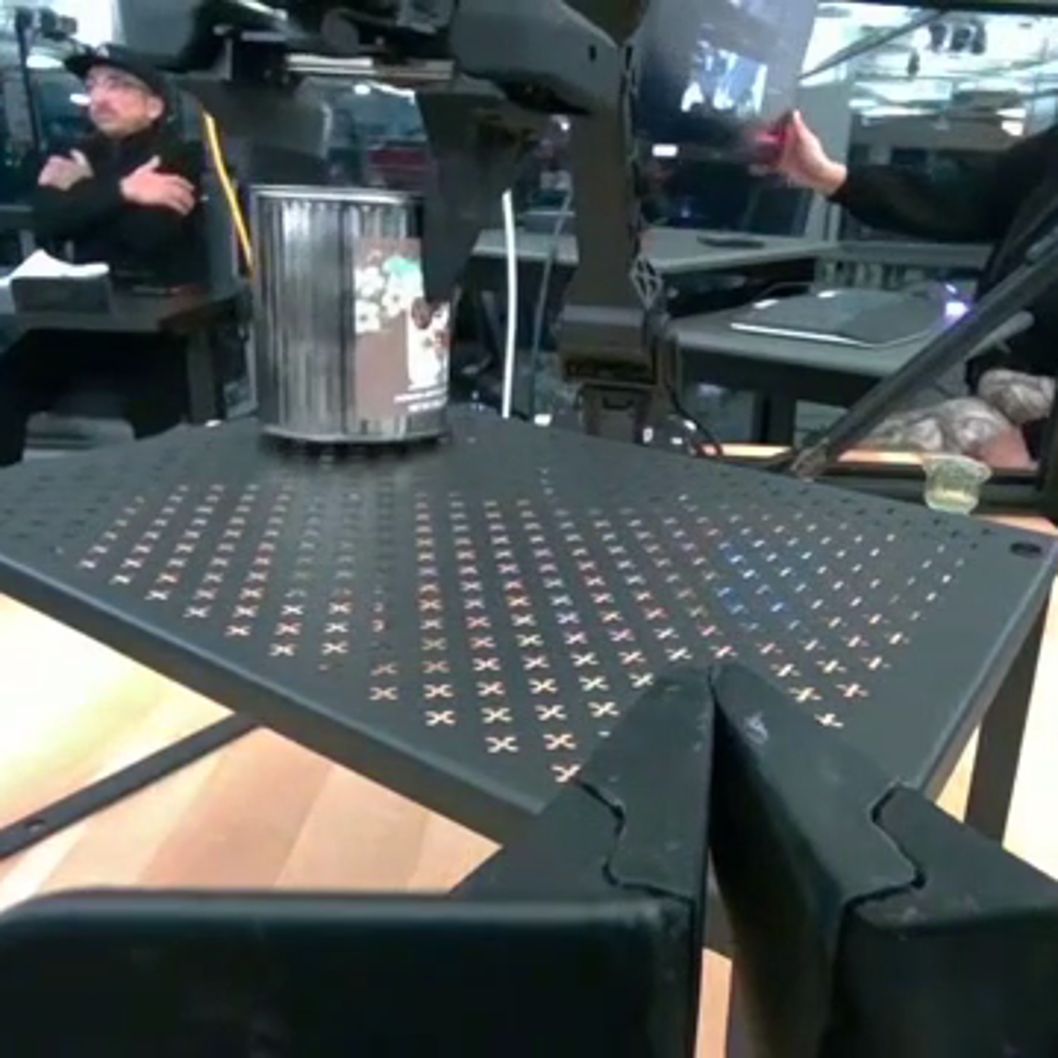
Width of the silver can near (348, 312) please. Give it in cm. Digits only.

6.1

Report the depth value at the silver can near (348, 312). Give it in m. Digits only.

0.340

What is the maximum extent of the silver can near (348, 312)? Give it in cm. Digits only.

9.1

